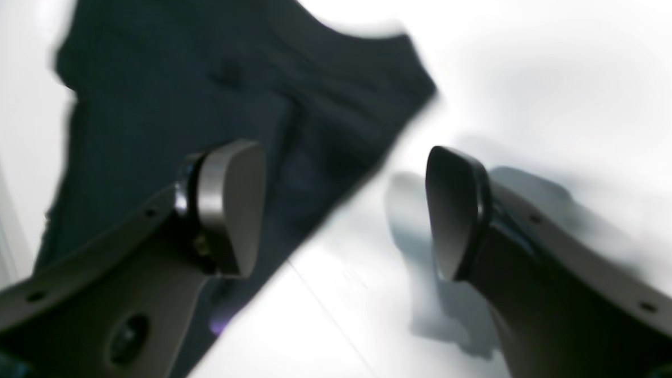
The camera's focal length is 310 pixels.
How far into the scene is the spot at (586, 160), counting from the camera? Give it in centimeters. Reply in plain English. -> The spot at (586, 160) lies at roughly 12.8 cm from the camera.
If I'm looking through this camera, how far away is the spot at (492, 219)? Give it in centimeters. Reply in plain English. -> The z-distance from the camera to the spot at (492, 219) is 7.3 cm.
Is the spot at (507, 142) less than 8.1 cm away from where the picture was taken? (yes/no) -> no
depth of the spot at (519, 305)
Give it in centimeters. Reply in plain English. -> The spot at (519, 305) lies at roughly 6.7 cm from the camera.
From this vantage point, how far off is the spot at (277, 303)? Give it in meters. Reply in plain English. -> The spot at (277, 303) is at a depth of 0.226 m.
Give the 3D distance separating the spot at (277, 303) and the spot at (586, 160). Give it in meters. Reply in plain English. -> The spot at (277, 303) and the spot at (586, 160) are 0.202 m apart.
